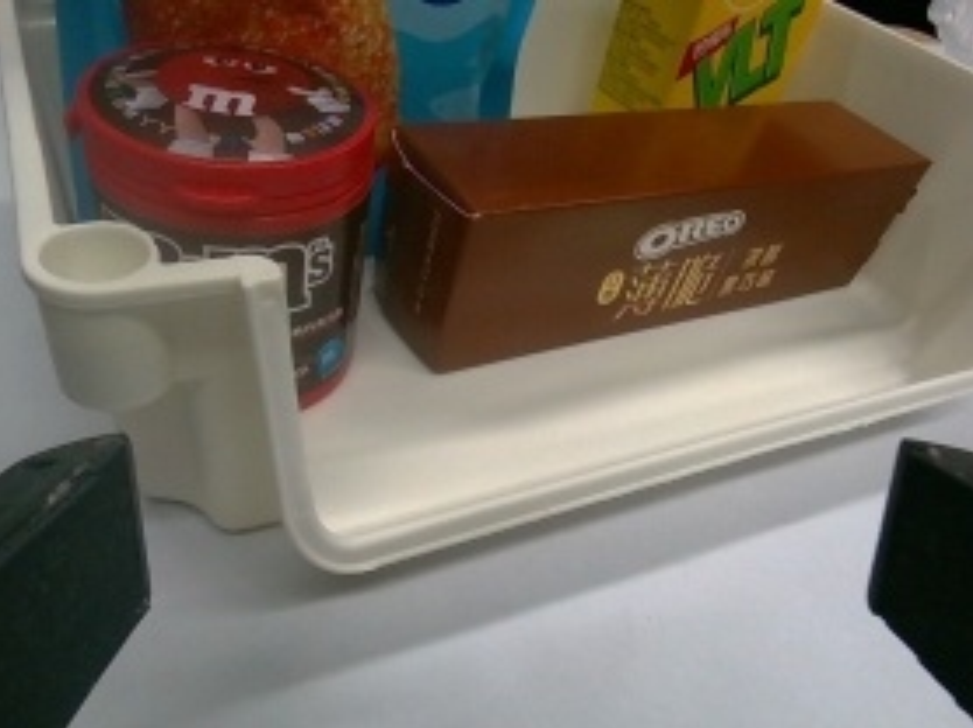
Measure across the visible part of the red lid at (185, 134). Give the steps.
Physical size ≈ 6.0 cm
Edges: (82, 134), (372, 134)
Size in pixels = 372 − 82 = 290 px
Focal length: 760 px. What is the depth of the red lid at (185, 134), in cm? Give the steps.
Depth = focal length × physical size / size in pixels = 760 × 6.0 / 290 = 15.7 cm
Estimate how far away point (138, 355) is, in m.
0.118
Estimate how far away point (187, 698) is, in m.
0.144
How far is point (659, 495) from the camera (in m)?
0.202
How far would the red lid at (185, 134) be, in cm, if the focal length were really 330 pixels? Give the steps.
Depth = focal length × physical size / size in pixels = 330 × 6.0 / 290 = 6.8 cm
